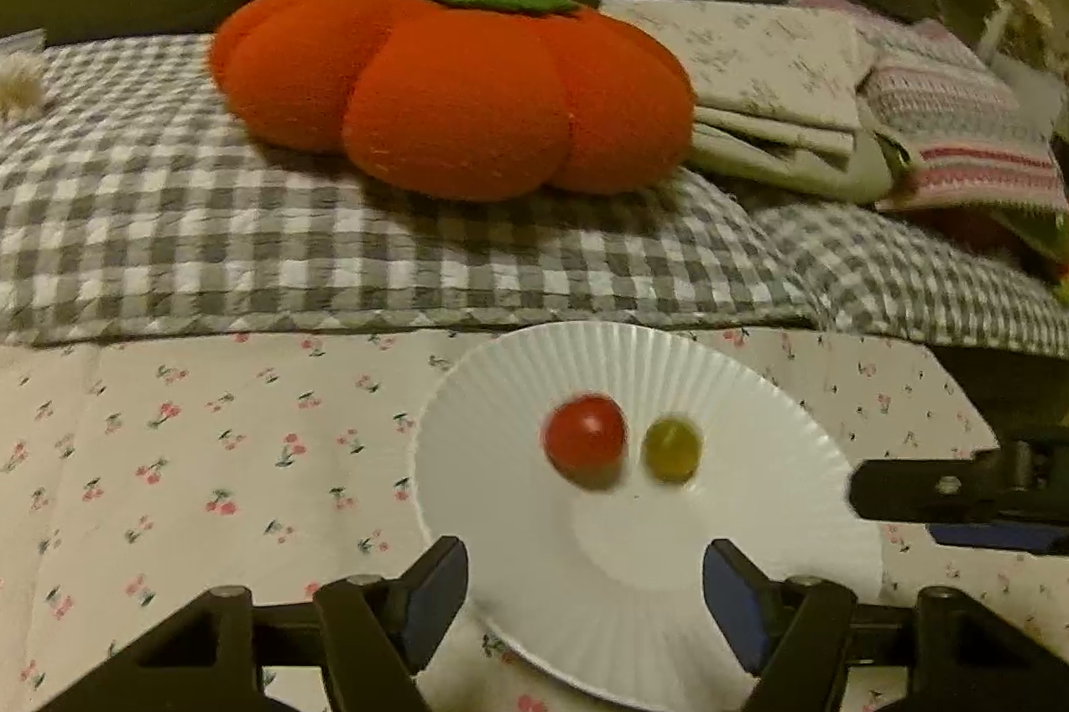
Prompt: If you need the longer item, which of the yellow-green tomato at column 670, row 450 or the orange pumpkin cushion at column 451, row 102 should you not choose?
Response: The yellow-green tomato

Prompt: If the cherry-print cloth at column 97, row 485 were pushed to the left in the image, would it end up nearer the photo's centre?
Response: No

